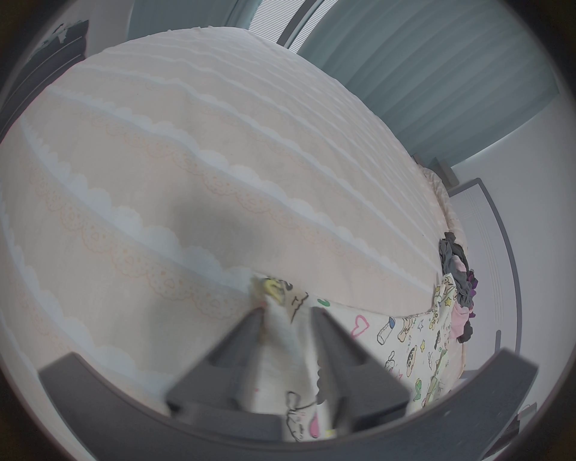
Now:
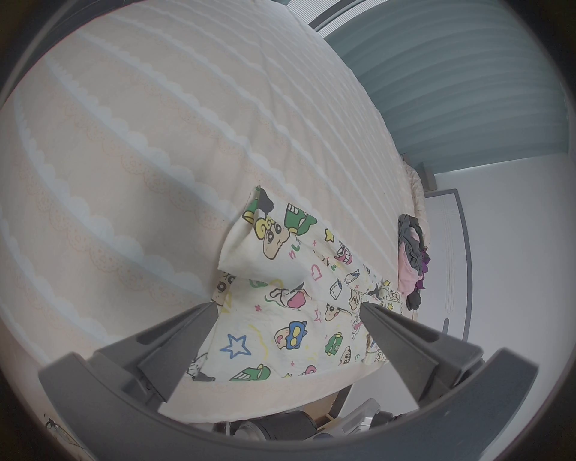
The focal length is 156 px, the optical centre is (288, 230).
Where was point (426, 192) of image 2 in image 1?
[449, 190]
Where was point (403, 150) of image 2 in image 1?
[412, 151]
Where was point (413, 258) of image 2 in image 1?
[462, 296]
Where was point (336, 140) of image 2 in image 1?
[355, 207]
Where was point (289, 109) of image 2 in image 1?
[246, 199]
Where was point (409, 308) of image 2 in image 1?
[460, 342]
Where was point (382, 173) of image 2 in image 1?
[413, 203]
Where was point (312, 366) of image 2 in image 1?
out of view
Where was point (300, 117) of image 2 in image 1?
[278, 205]
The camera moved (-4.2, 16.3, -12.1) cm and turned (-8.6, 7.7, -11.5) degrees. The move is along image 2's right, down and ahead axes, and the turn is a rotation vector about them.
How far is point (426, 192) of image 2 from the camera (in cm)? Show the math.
In image 1: (449, 190)
Lens distortion: too large to triangulate
Depth by eye ≈ 125.4 cm
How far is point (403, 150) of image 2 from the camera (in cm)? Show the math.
In image 1: (412, 151)
Lens distortion: too large to triangulate
Depth by eye ≈ 132.1 cm
